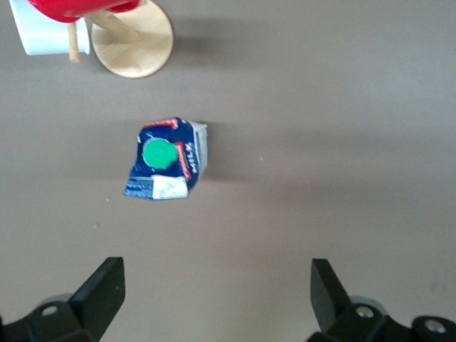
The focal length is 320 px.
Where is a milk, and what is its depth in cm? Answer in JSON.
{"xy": [168, 170], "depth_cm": 34.1}
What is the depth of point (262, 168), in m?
0.54
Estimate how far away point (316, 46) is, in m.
0.51
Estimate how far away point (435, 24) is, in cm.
50.5
